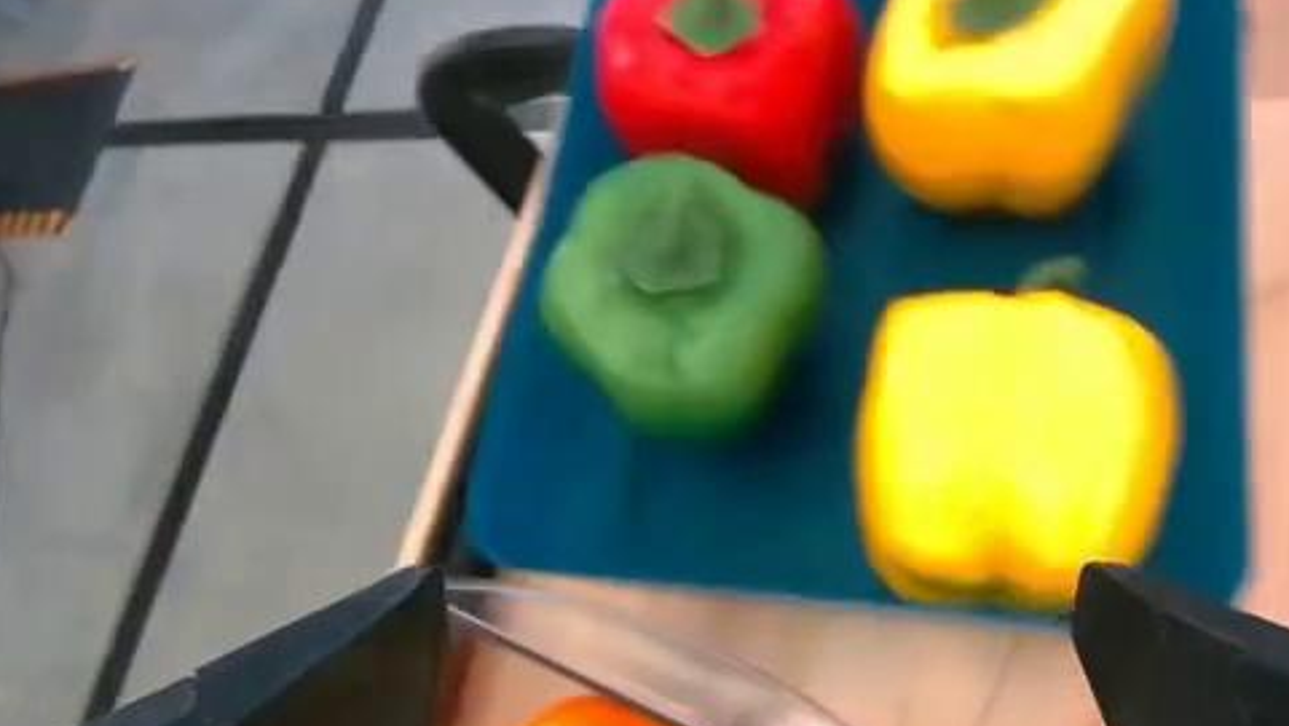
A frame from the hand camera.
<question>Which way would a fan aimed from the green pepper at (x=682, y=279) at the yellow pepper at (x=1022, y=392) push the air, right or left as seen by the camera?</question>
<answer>right</answer>
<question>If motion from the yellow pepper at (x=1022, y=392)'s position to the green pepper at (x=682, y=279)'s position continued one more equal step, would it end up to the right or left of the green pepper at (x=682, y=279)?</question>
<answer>left</answer>
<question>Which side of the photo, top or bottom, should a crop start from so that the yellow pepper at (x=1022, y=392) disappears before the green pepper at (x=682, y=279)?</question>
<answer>bottom</answer>
